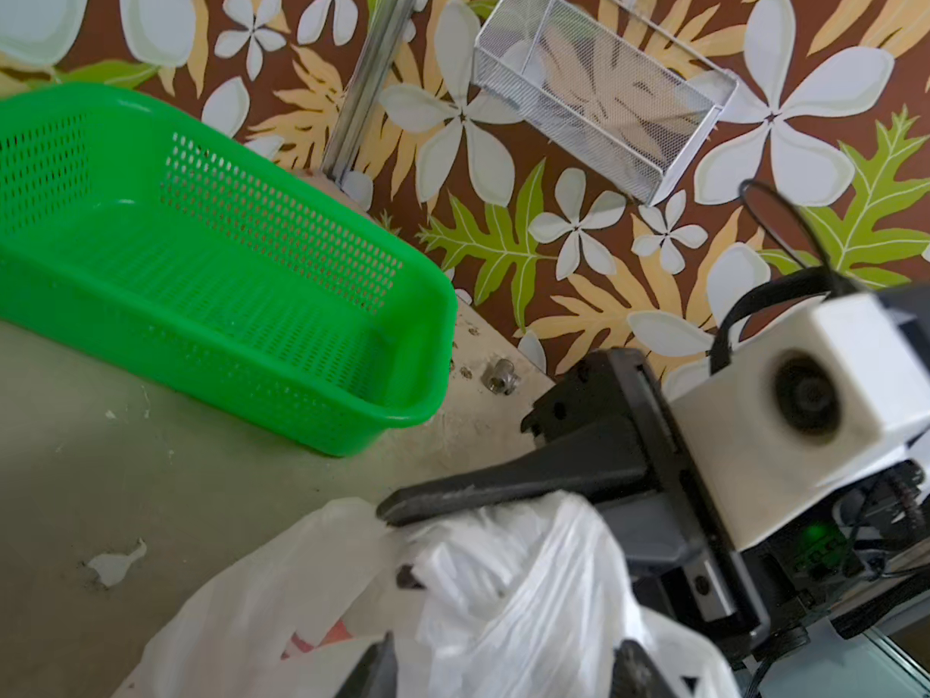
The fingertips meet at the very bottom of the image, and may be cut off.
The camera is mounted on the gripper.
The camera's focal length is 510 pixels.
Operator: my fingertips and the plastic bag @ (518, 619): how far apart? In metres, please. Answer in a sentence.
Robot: Measured at the fingertips, my distance to the plastic bag @ (518, 619) is 0.021 m.
